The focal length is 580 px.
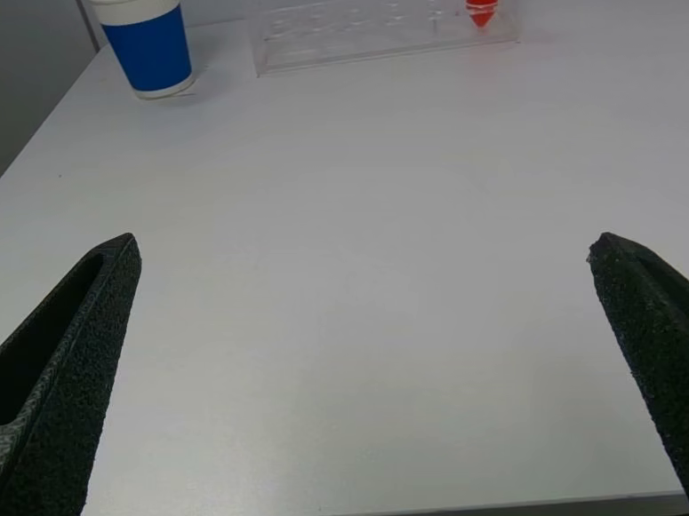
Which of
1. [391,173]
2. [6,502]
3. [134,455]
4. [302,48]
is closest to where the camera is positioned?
[6,502]

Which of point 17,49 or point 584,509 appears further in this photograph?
point 17,49

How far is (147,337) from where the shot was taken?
0.295m

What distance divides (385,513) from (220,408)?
87 millimetres

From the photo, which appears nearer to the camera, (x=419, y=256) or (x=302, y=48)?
(x=419, y=256)

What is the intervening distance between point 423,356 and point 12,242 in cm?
28.7

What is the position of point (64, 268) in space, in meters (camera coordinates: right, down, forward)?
(-0.172, 0.007, 0.344)

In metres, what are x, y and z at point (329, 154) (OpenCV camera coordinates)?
(-0.011, -0.074, 0.412)

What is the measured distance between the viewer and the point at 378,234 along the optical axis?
0.336 m

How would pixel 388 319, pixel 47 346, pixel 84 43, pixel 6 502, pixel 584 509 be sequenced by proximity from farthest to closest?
pixel 84 43 → pixel 388 319 → pixel 584 509 → pixel 47 346 → pixel 6 502

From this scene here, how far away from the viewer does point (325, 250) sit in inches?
13.01

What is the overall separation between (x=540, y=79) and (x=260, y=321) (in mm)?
312

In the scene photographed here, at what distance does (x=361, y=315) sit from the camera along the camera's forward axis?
28.8 centimetres

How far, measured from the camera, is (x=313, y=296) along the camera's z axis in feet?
0.996

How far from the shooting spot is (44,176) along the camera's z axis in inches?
17.29

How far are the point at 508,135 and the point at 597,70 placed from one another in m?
0.123

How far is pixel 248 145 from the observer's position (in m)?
0.437

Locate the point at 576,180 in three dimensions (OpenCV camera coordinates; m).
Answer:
(0.140, -0.047, 0.353)

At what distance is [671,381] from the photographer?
9.3 cm

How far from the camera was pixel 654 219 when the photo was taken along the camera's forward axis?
1.042 ft

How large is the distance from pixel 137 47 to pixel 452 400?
409mm

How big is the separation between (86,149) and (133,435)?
29.8 cm

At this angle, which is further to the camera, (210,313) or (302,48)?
(302,48)
